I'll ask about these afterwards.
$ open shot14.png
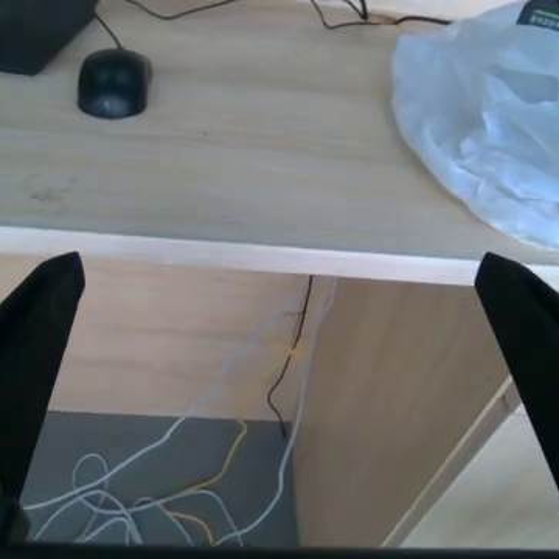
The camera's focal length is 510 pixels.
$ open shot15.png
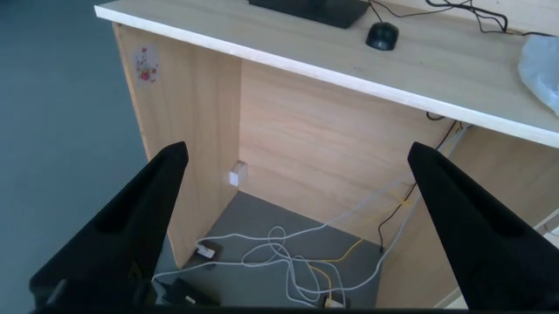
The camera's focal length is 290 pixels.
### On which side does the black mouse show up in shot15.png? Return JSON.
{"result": "right"}

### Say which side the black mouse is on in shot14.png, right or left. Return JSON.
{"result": "left"}

